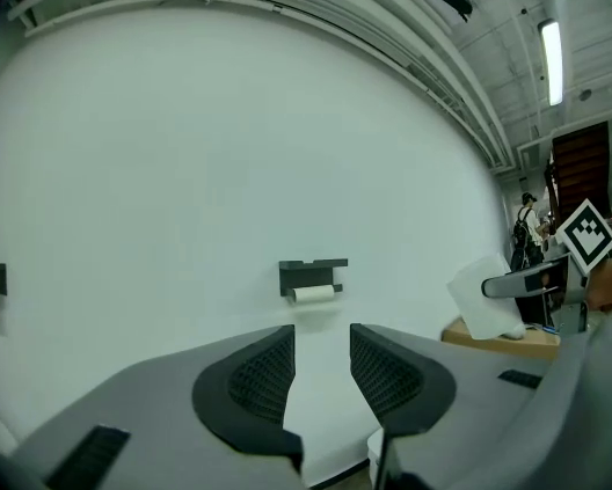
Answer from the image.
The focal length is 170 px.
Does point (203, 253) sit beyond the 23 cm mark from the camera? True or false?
true
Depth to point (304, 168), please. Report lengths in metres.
Its depth is about 0.569 m.
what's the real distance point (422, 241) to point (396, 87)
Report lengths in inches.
47.9 in
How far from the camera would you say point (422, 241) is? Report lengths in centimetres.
Depth: 78.8 cm.
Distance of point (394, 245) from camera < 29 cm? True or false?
false
